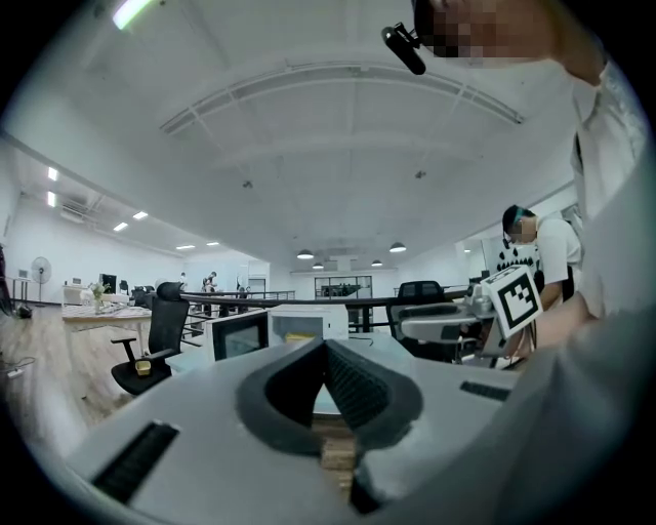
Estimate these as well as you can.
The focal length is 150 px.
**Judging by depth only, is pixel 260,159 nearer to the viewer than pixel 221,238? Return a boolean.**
True

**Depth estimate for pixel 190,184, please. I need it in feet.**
Maybe 6.6 ft.

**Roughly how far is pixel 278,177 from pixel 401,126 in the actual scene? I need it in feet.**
Estimated: 8.6 ft.

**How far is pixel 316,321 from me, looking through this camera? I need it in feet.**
Its depth is about 2.9 ft.

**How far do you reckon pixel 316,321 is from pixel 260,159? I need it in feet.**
That's roughly 10.3 ft.

